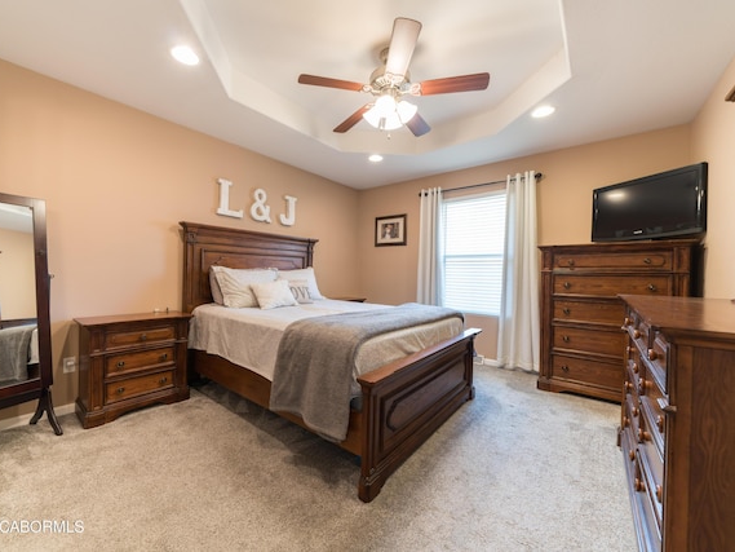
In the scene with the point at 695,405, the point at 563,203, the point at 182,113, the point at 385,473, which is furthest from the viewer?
the point at 563,203

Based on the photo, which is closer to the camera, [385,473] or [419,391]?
[385,473]

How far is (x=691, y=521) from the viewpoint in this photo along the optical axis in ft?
2.93

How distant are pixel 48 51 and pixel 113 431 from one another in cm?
256

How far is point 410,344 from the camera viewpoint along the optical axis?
2.04 m

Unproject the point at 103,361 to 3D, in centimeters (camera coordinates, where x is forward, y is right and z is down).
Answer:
(215, -189, 61)

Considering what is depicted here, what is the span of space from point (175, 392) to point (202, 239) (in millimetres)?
1438

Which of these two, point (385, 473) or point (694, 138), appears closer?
point (385, 473)

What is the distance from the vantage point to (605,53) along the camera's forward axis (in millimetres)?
1987

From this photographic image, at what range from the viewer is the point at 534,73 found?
2559mm

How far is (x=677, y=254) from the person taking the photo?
254 centimetres

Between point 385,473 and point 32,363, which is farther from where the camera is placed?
point 32,363

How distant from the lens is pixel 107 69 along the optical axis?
2.11 m

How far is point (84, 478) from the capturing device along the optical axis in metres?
1.60

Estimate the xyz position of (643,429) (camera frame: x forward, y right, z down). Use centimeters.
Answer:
(134, 113, 63)

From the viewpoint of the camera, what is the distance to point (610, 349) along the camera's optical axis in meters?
2.80

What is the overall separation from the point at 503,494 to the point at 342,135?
347 centimetres

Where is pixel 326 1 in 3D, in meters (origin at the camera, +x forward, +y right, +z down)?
(1.85, -0.25, -1.62)

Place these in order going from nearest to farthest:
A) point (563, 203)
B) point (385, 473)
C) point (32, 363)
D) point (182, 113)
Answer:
point (385, 473) → point (32, 363) → point (182, 113) → point (563, 203)

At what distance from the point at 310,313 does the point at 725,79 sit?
325cm

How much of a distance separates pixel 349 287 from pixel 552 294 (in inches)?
112

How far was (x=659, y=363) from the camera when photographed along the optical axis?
109 cm

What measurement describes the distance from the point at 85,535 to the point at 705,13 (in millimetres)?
3834
